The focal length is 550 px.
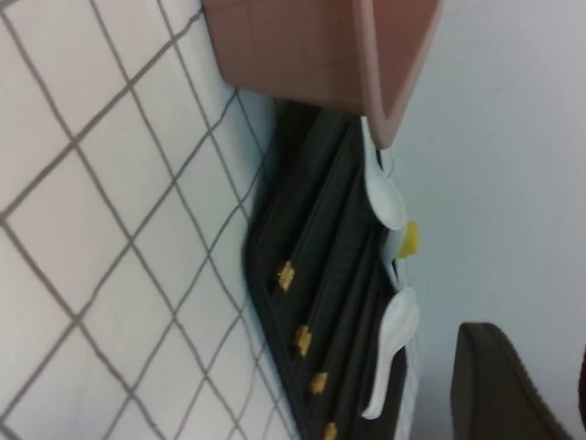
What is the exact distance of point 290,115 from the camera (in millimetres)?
371

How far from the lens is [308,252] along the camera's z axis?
15.60 inches

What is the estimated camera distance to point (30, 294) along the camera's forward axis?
175mm

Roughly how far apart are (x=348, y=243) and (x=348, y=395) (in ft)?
0.451

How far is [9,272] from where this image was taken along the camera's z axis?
0.168 m

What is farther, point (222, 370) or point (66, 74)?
point (222, 370)

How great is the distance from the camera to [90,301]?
0.654 ft

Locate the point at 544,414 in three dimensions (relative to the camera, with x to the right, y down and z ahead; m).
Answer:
(0.036, 0.028, 0.078)

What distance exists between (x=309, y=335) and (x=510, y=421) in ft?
1.084

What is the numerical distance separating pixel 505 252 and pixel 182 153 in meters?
0.602

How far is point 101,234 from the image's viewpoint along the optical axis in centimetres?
20.4

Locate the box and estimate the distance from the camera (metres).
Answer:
[303,49], 0.249 metres

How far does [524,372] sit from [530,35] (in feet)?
1.843

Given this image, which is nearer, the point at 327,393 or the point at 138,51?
the point at 138,51

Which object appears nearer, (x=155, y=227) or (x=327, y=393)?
(x=155, y=227)

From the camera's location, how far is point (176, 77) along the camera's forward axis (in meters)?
0.247

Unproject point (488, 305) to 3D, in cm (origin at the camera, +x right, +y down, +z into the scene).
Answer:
(29.3, 12.8, 80.7)

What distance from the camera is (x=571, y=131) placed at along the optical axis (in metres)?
0.609
